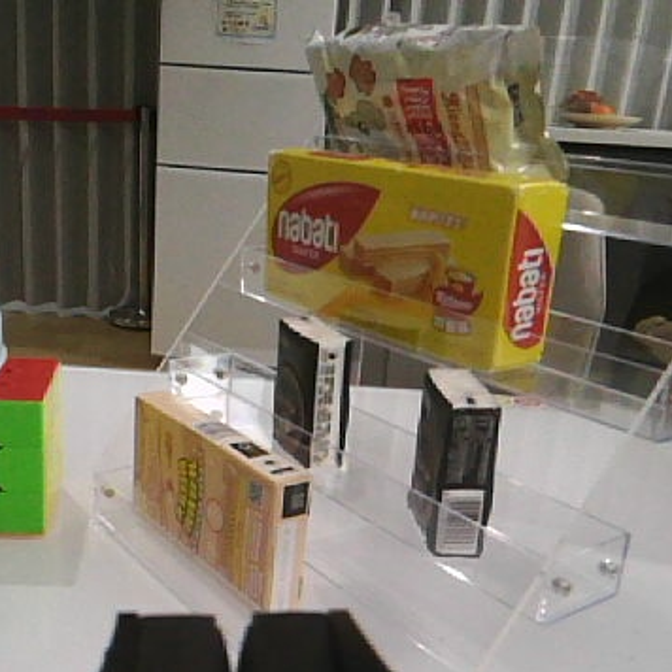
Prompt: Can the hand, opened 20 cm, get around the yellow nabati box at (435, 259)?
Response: Yes

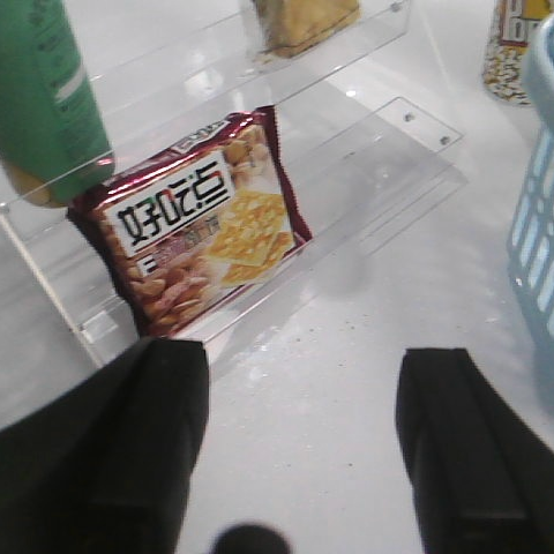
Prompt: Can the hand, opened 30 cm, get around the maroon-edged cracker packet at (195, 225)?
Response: Yes

